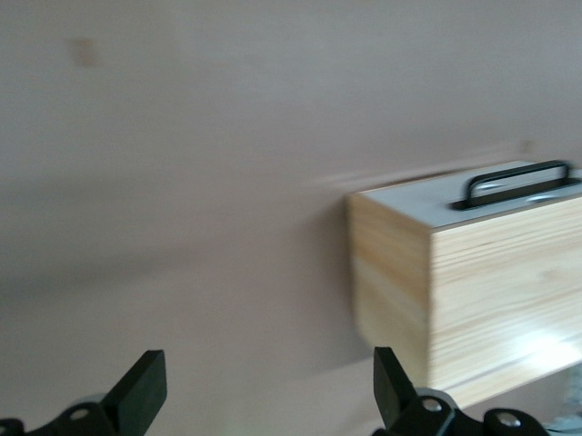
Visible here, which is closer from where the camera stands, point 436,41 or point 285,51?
point 285,51

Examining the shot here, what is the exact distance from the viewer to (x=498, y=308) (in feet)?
1.381

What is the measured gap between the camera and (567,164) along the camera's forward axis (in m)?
0.450

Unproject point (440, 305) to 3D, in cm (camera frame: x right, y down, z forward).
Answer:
(16.4, 9.4, 39.3)

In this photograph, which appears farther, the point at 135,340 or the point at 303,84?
the point at 135,340

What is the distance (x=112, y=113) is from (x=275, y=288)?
13.12 inches

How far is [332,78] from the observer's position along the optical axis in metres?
0.491

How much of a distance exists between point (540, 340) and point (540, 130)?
14.73 inches

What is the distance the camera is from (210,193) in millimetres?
488

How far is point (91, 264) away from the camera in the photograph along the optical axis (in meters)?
0.469

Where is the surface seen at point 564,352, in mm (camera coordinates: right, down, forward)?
(373, 181, 482)

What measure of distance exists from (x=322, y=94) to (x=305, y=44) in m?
0.067

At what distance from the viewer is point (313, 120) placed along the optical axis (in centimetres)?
50.0

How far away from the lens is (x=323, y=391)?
0.647 meters

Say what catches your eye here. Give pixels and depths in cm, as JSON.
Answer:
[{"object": "cabinet", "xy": [473, 290], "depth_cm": 40.1}]

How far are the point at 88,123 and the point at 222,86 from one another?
0.551 ft

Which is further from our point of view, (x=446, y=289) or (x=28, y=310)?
(x=28, y=310)

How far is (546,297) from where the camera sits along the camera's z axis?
0.441m
